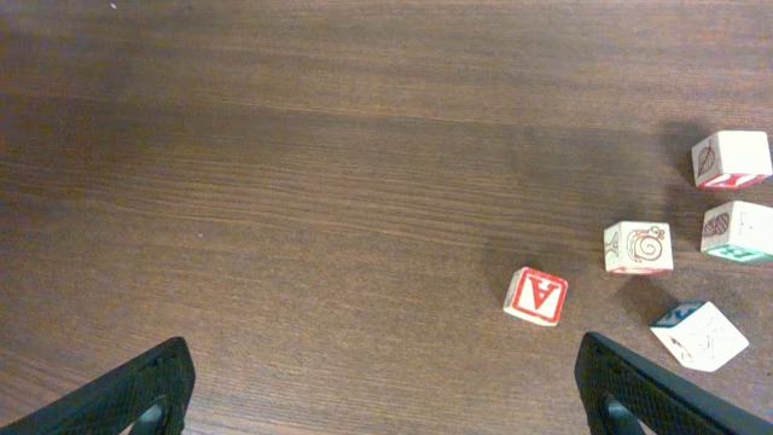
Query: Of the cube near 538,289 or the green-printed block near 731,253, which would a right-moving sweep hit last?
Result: The green-printed block
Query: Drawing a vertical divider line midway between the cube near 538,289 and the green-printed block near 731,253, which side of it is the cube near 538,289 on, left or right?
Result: Left
